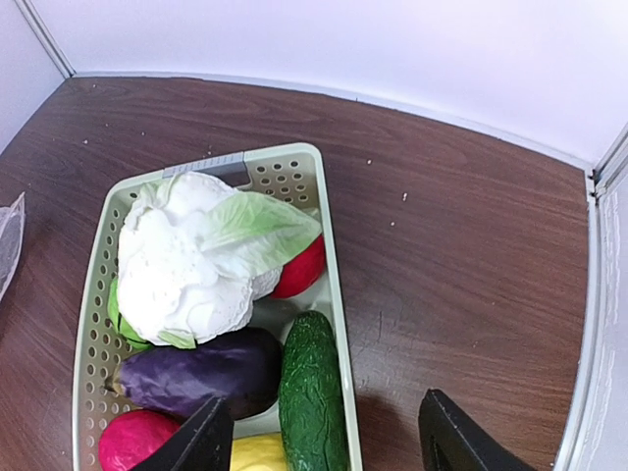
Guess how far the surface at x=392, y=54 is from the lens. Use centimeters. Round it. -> It's 37 cm away.
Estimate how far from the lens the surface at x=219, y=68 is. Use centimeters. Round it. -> Estimated at 50 cm.
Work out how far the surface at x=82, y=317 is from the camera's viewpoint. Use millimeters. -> Maybe 216 mm.
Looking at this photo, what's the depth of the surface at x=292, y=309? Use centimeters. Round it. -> Depth: 29 cm.
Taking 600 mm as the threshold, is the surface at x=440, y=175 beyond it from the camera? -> no
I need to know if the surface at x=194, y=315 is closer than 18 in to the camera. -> yes
